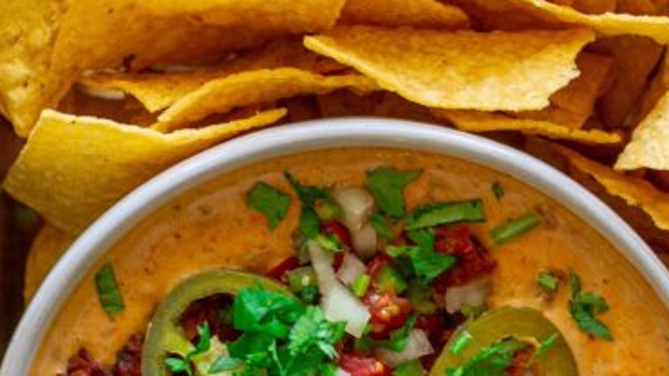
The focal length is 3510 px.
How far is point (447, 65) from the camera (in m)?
0.667
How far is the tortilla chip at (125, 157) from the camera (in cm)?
67.3
